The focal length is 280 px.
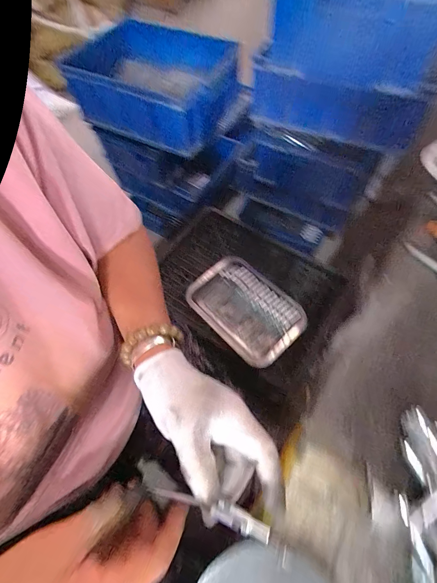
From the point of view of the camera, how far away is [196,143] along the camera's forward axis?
71.5cm

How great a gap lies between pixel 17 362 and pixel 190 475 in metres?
0.16

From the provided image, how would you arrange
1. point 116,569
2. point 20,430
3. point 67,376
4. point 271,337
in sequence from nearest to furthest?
point 116,569 < point 20,430 < point 67,376 < point 271,337

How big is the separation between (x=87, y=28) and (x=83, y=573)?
2.28 meters

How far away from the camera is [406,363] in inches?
11.53

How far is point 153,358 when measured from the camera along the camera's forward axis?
0.26 m

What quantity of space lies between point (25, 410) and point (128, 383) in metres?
0.15

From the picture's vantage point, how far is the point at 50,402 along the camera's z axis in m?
0.24

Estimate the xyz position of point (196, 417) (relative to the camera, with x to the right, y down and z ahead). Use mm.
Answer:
(-18, 104, 227)

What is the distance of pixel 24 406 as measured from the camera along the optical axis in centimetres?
22.0

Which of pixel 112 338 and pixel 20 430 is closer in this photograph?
pixel 20 430

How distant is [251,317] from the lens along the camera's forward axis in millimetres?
667

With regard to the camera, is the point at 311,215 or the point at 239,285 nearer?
the point at 239,285

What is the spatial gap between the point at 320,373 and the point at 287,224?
82.2cm

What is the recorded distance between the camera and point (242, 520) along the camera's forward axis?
0.21 m

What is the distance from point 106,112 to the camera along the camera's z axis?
0.74 meters

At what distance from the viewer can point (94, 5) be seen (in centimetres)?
173.2

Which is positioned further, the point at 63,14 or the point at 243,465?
the point at 63,14

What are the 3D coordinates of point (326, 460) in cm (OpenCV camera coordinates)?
(10.0, 15.6, 25.4)

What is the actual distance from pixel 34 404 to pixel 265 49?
0.81 meters

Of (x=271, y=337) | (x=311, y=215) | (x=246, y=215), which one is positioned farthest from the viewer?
(x=246, y=215)

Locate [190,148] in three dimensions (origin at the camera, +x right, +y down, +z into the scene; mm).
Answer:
(-73, -367, 704)

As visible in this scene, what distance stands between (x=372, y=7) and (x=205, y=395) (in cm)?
64.7
